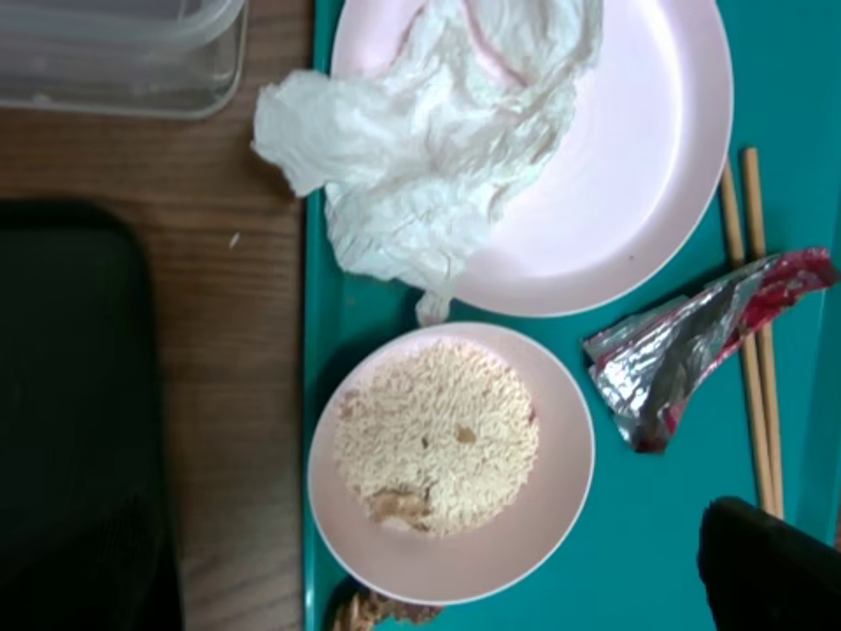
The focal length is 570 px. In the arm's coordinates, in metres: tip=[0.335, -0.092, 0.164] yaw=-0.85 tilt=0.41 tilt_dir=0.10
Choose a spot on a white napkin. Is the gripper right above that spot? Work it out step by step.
White napkin: at (423, 141)
Spot straight below the gripper: (336, 345)
Gap right in the image ~ 0.035 m
Gap up in the image ~ 0.089 m
Image right, in the arm's axes = (cos(yaw), sin(yaw)) = (cos(-0.85), sin(-0.85)) = (0.660, -0.751)
Image up, in the arm's axes = (-sin(yaw), cos(yaw)) = (0.751, 0.660)
Move = gap right * image right + gap up * image up = 0.035 * (0.660, -0.751) + 0.089 * (0.751, 0.660) = (0.090, 0.032) m
Goal = tip + move = (0.335, -0.092) + (0.090, 0.032) = (0.425, -0.060) m
Distance to move = sqrt(0.090**2 + 0.032**2) = 0.096 m
Lined up (within 0.02 m)? 0.096 >= 0.02, so no
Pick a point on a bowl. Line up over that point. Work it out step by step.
Bowl: at (423, 568)
Spot straight below the gripper: (336, 345)
Gap right in the image ~ 0.033 m
Gap up in the image ~ -0.094 m
Image right, in the arm's axes = (cos(yaw), sin(yaw)) = (cos(-0.85), sin(-0.85)) = (0.660, -0.751)
Image up, in the arm's axes = (-sin(yaw), cos(yaw)) = (0.751, 0.660)
Move = gap right * image right + gap up * image up = 0.033 * (0.660, -0.751) + (-0.094) * (0.751, 0.660) = (-0.049, -0.087) m
Goal = tip + move = (0.335, -0.092) + (-0.049, -0.087) = (0.286, -0.179) m
Distance to move = sqrt((-0.049)**2 + (-0.087)**2) = 0.100 m
Already lined up (within 0.02 m)? 0.100 >= 0.02, so no
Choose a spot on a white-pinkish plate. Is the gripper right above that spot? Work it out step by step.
White-pinkish plate: at (598, 225)
Spot straight below the gripper: (336, 345)
Gap right in the image ~ 0.124 m
Gap up in the image ~ 0.056 m
Image right, in the arm's axes = (cos(yaw), sin(yaw)) = (cos(-0.85), sin(-0.85)) = (0.660, -0.751)
Image up, in the arm's axes = (-sin(yaw), cos(yaw)) = (0.751, 0.660)
Move = gap right * image right + gap up * image up = 0.124 * (0.660, -0.751) + 0.056 * (0.751, 0.660) = (0.124, -0.056) m
Goal = tip + move = (0.335, -0.092) + (0.124, -0.056) = (0.459, -0.148) m
Distance to move = sqrt(0.124**2 + (-0.056)**2) = 0.136 m
Lined up (within 0.02 m)? 0.136 >= 0.02, so no
